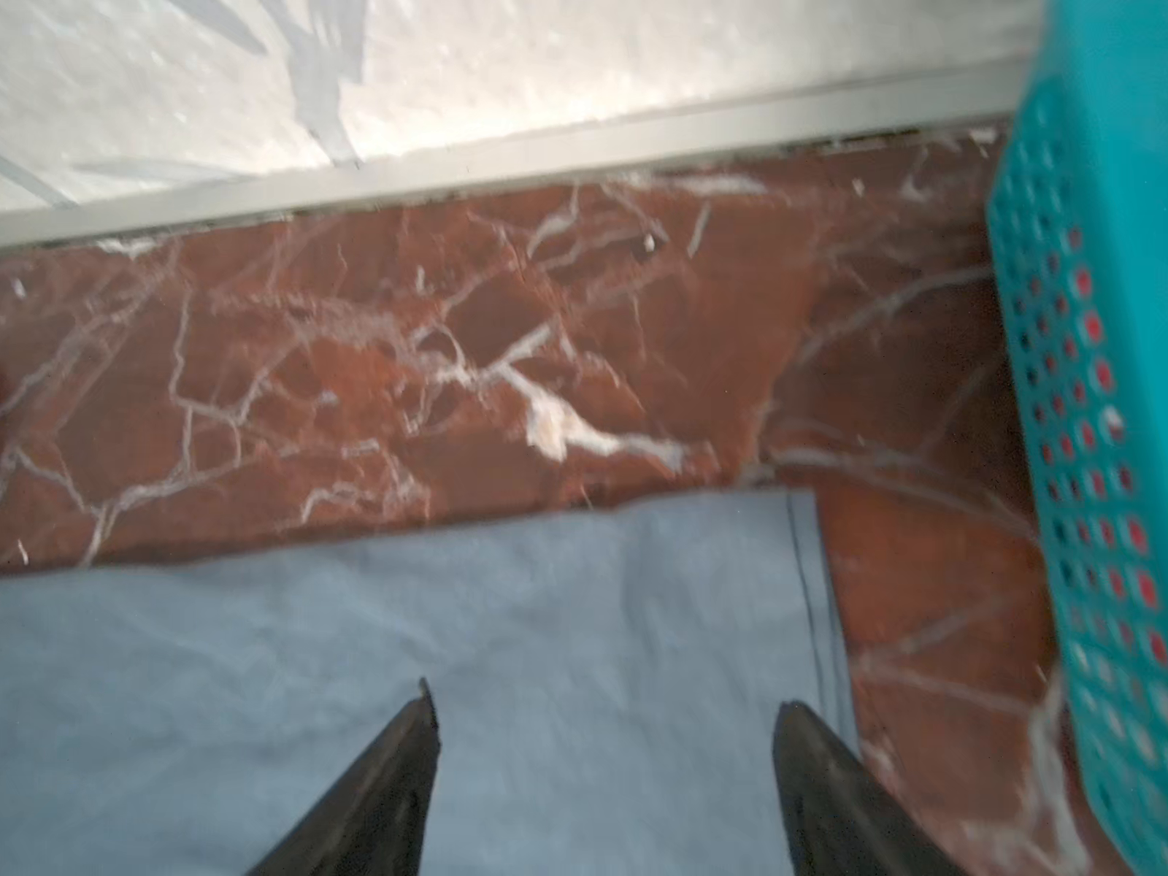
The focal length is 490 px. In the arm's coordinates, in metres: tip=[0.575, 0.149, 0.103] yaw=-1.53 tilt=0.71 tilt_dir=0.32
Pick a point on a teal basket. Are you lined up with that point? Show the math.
Teal basket: pixel (1160, 415)
Going straight down, the gripper lands at: (651, 644)
Error right in the image ≈ 0.108 m
Error up in the image ≈ 0.053 m
Image right, in the arm's axes = (cos(yaw), sin(yaw)) = (cos(-1.53), sin(-1.53)) = (0.041, -0.999)
Image up, in the arm's axes = (-sin(yaw), cos(yaw)) = (0.999, 0.041)
Move = error right × image right + error up × image up = 0.108 × (0.041, -0.999) + 0.053 × (0.999, 0.041) = (0.057, -0.106) m
Target = tip + move = (0.575, 0.149) + (0.057, -0.106) = (0.632, 0.043) m
Distance to move = √(0.057² + (-0.106)²) = 0.120 m
Lined up (within 0.02 m)? 0.120 ≥ 0.02, so no
